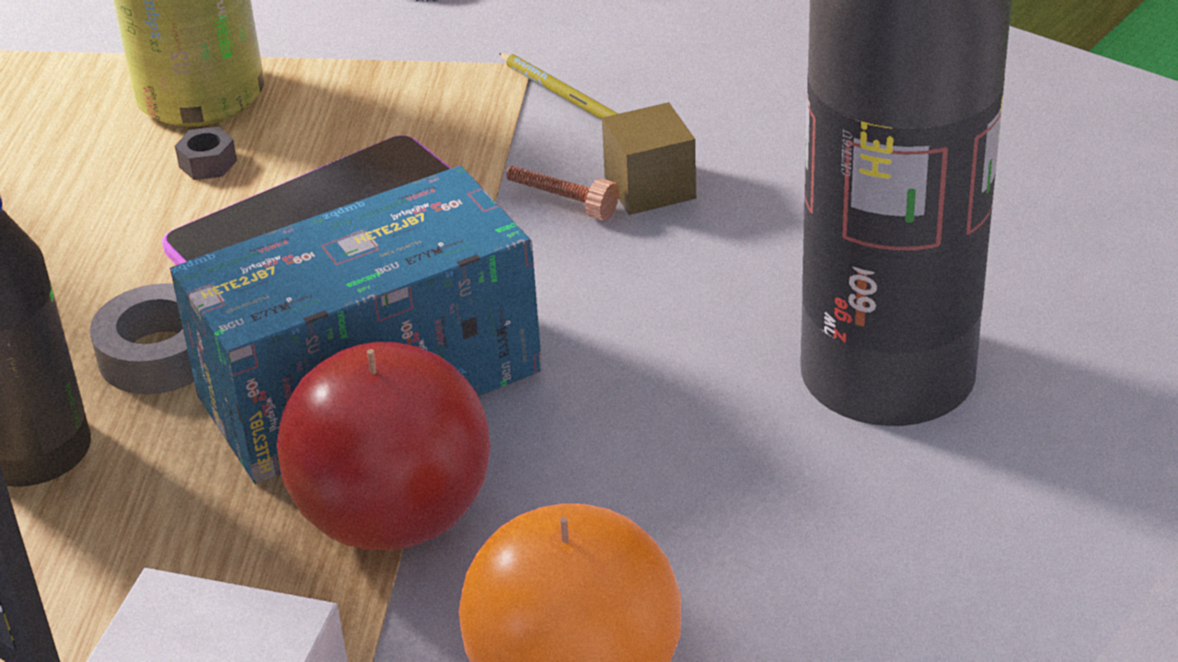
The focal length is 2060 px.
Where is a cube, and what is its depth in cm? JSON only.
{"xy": [650, 157], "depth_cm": 97.7}
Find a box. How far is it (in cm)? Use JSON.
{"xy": [357, 292], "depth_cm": 83.4}
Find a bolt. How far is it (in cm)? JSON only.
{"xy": [593, 196], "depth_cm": 98.0}
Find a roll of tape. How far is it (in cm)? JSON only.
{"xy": [141, 359], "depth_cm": 89.2}
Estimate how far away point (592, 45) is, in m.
1.116
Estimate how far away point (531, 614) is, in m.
0.706
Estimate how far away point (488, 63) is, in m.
1.104
